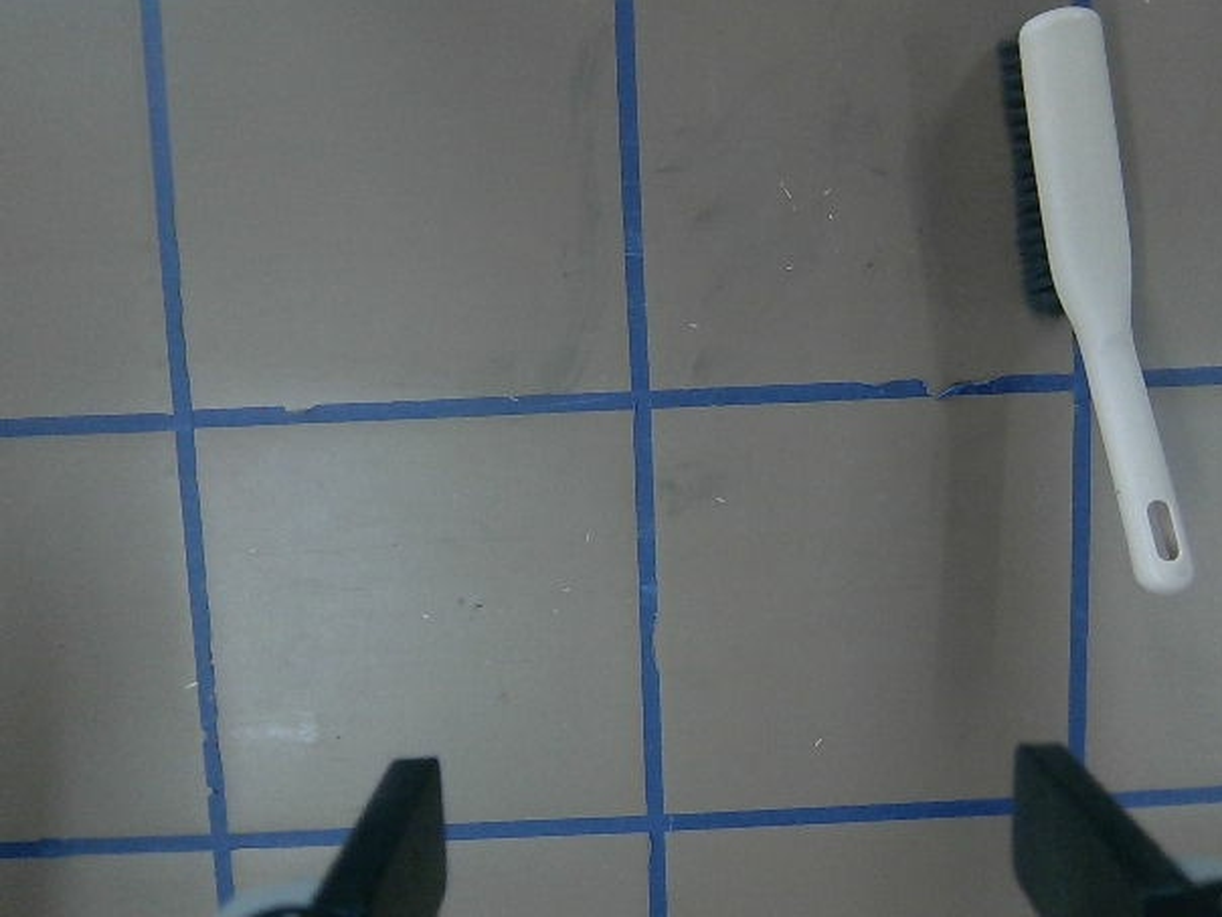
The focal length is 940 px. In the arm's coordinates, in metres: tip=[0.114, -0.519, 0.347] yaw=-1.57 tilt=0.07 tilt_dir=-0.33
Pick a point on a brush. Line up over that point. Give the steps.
Brush: at (1073, 219)
Going straight down, the gripper lands at: (666, 514)
Error right in the image ≈ 0.195 m
Error up in the image ≈ 0.144 m
Image right, in the arm's axes = (cos(yaw), sin(yaw)) = (cos(-1.57), sin(-1.57)) = (0.001, -1.000)
Image up, in the arm's axes = (-sin(yaw), cos(yaw)) = (1.000, 0.001)
Move = error right × image right + error up × image up = 0.195 × (0.001, -1.000) + 0.144 × (1.000, 0.001) = (0.144, -0.195) m
New position = tip + move = (0.114, -0.519) + (0.144, -0.195) = (0.258, -0.714) m
Length of the move = √(0.144² + (-0.195)²) = 0.242 m
Already lined up (within 0.02 m)? 0.242 ≥ 0.02, so no
